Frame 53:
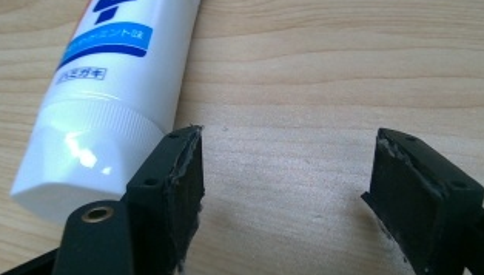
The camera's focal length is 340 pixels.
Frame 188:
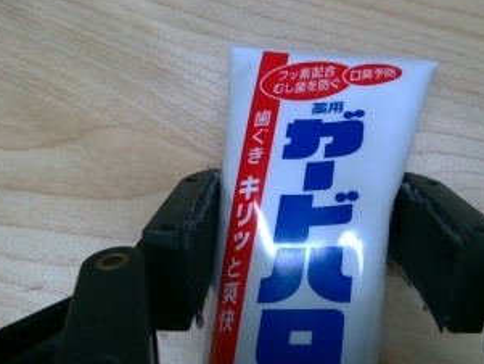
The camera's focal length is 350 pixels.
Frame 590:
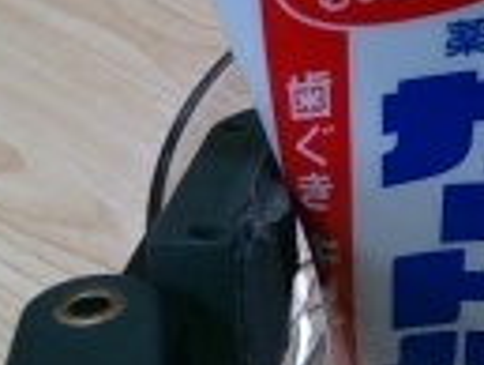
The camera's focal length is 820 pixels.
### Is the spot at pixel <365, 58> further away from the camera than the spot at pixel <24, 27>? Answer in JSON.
{"result": false}

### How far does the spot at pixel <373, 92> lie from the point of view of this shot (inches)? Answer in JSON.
{"result_in": 2.6}

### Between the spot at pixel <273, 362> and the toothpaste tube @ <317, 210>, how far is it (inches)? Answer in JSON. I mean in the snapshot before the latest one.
{"result_in": 1.3}

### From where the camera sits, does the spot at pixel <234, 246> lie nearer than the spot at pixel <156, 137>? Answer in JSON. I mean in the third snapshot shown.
{"result": true}

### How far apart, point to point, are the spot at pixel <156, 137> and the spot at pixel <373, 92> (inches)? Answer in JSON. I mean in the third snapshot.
{"result_in": 6.9}

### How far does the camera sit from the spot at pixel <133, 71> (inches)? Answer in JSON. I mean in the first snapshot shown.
{"result_in": 4.0}

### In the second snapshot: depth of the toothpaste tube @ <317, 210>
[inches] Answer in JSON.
{"result_in": 3.1}

